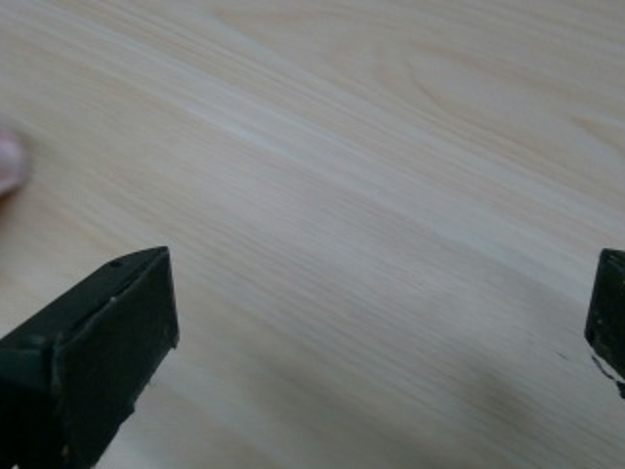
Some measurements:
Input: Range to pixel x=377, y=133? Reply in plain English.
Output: Close to 15.7 centimeters.
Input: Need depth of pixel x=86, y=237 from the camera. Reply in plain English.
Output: It's 14.6 centimeters away.
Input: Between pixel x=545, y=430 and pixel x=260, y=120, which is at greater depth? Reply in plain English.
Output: That would be pixel x=260, y=120.
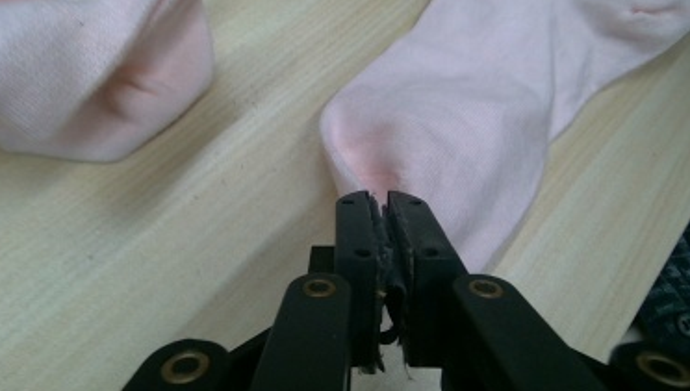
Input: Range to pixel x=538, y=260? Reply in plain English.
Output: Close to 13.9 centimeters.
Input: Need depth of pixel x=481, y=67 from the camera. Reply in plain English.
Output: It's 14.0 centimeters away.
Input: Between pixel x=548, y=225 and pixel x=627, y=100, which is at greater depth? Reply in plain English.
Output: That would be pixel x=627, y=100.
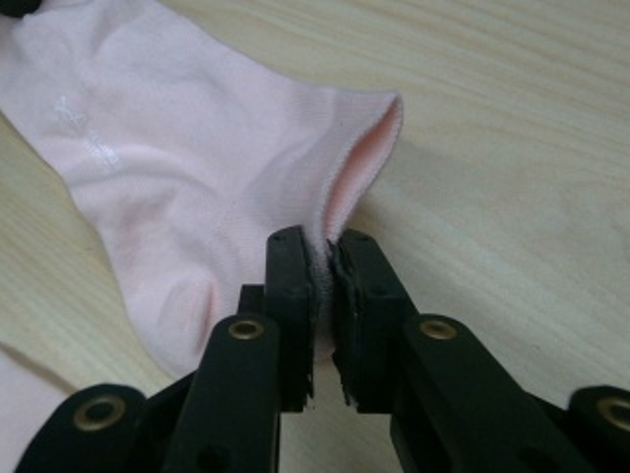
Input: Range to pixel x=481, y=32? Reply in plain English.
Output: Close to 15.0 centimeters.
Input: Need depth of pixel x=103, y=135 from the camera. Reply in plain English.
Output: It's 14.4 centimeters away.
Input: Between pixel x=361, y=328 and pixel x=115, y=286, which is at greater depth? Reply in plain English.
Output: That would be pixel x=115, y=286.
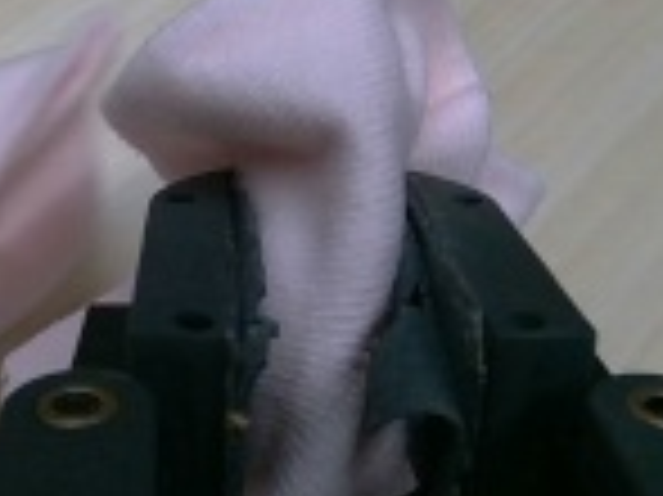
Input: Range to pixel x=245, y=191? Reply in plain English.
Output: Close to 10.7 centimeters.
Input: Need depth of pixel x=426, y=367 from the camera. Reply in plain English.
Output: It's 8.7 centimeters away.
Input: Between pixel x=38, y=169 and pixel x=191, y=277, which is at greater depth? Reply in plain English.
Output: That would be pixel x=38, y=169.
